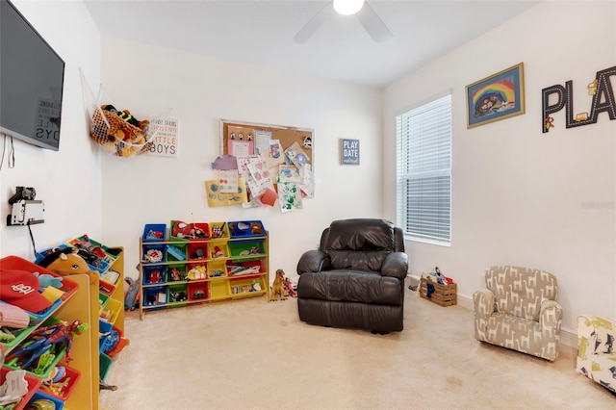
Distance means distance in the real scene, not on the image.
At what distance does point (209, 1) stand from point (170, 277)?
2.45 m

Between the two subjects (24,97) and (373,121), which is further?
(373,121)

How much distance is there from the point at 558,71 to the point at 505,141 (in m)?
0.61

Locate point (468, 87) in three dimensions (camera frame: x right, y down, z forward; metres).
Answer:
(1.58, -1.16, 2.92)

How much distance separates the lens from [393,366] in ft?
6.23

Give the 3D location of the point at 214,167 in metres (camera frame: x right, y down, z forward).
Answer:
(-1.02, -0.40, 3.22)

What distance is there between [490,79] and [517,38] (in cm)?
34

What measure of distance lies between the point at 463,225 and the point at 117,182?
3.45 metres

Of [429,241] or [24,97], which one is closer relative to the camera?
[24,97]

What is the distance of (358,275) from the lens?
7.99ft

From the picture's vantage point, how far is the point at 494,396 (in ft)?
5.28

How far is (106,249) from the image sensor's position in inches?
84.7

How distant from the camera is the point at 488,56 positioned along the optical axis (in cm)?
274

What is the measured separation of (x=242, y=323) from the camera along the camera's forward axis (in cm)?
256

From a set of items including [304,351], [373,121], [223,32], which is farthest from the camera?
[373,121]

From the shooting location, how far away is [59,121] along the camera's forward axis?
169 centimetres

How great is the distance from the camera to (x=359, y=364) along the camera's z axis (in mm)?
1918

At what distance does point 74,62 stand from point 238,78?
1549 millimetres

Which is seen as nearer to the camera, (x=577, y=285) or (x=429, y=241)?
(x=577, y=285)

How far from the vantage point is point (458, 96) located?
305 cm

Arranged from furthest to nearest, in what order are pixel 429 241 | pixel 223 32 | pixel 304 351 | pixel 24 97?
pixel 429 241 → pixel 223 32 → pixel 304 351 → pixel 24 97

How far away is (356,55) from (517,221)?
2.24 m

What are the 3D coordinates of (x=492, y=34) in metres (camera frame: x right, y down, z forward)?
(1.68, -1.55, 2.69)
